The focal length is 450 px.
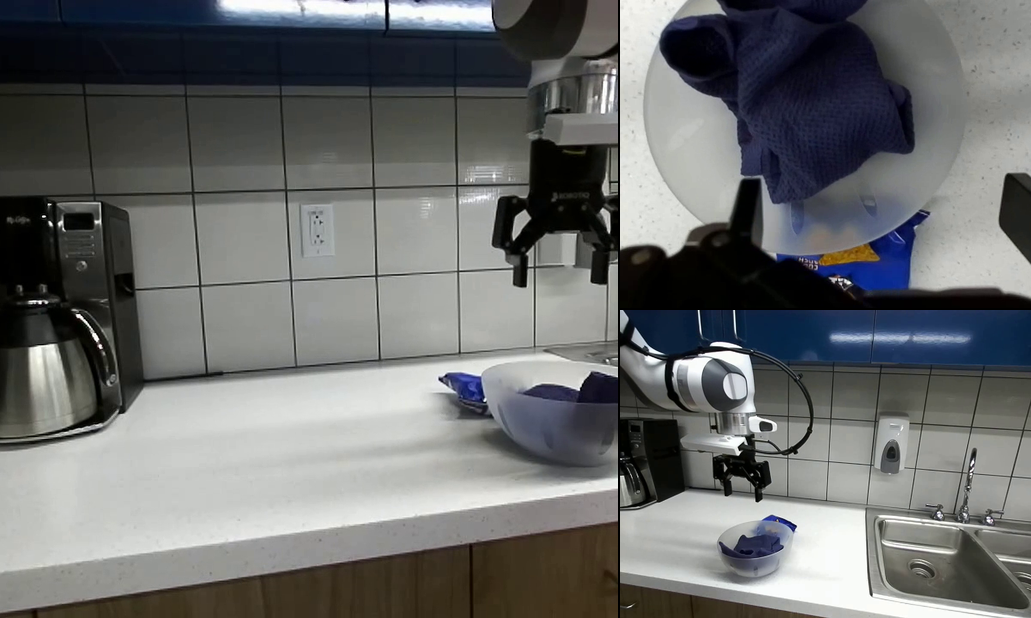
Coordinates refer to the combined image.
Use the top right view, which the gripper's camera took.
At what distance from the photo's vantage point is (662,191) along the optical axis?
1.285ft

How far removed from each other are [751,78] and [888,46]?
100 mm

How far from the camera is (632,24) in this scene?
12.90 inches

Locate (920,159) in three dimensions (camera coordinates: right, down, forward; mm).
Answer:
(67, 4, 324)

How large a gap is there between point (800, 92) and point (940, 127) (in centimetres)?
9.7

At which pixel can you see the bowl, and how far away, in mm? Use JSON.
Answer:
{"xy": [693, 142], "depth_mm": 313}

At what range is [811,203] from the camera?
14.02 inches

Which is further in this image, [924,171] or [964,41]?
[964,41]

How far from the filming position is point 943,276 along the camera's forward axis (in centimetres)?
45.4

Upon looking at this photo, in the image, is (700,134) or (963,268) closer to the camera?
(700,134)

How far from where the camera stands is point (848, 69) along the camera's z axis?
0.304 metres

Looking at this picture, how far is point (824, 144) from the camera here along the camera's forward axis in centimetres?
30.6

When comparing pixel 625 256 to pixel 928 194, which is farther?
pixel 928 194

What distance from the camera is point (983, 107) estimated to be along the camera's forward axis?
0.378 metres

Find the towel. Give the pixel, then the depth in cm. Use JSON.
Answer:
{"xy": [818, 93], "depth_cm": 30.4}

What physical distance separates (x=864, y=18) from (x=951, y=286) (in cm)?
29.1

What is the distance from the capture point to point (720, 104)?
33.6 centimetres

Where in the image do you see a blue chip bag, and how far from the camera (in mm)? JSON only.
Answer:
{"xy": [887, 264], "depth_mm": 386}

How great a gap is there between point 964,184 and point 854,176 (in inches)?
4.57

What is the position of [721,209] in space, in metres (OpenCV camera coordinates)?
(-0.075, 0.040, 0.317)
